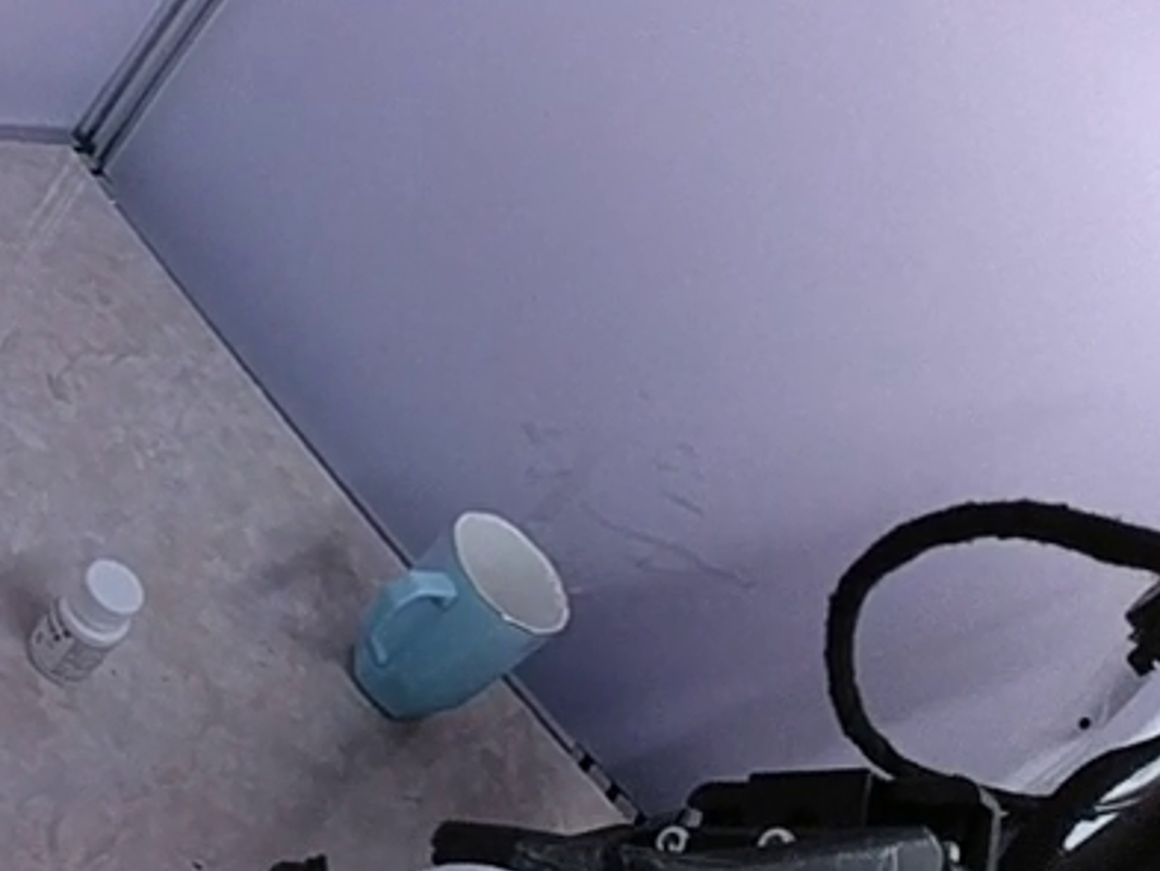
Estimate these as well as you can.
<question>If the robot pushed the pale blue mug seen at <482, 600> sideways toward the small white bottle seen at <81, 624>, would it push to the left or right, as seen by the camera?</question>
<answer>left</answer>
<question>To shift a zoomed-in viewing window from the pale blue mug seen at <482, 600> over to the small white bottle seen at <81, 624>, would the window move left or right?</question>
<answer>left</answer>
